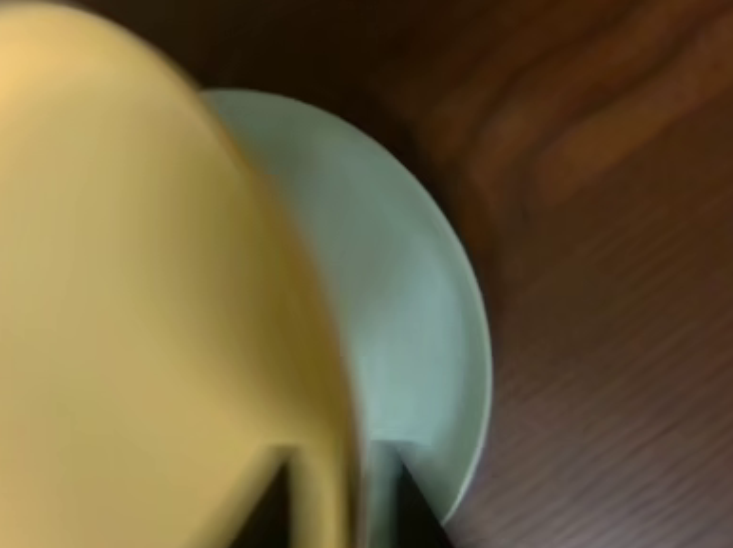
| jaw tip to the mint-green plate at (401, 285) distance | 12.7 centimeters |
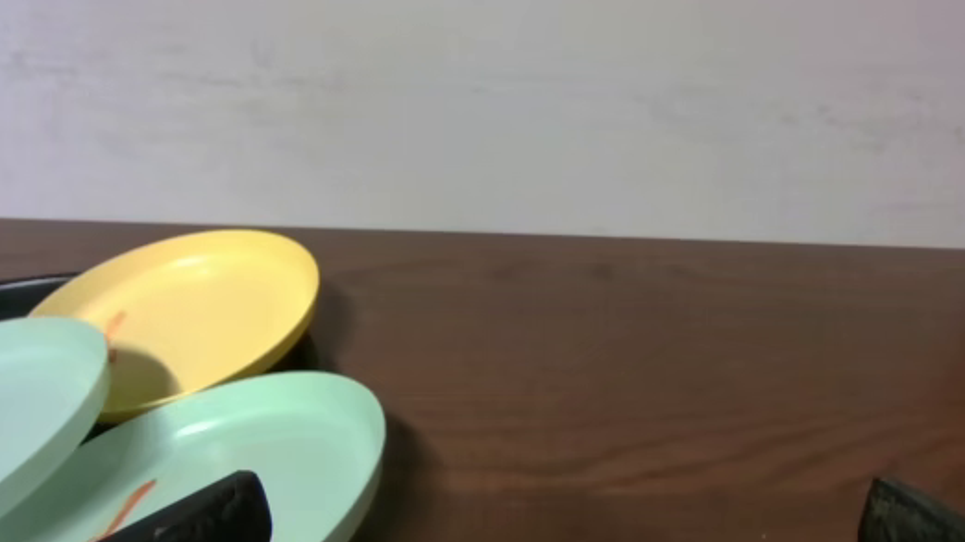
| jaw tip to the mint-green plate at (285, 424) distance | 27.4 centimeters |
